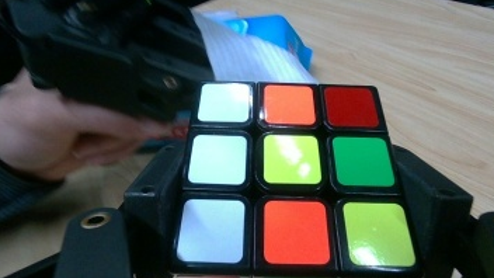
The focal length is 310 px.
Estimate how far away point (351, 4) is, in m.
0.445
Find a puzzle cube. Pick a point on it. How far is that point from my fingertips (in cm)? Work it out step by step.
Where the fingertips would meet: at (274, 172), depth: about 11.2 cm
Puzzle cube: at (289, 176), depth: about 7.8 cm
Forward = object depth - fingertip depth = 7.8 - 11.2 = -3.4 cm
Right of the fingertips: about 0.1 cm
Down from the fingertips: about -0.1 cm
Distance = sqrt(forward^2 + right^2 + down^2) = sqrt((-3.4)^2 + 0.1^2 + (-0.1)^2) = 3.4 cm
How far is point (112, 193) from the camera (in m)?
0.254
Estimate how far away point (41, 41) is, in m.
0.118
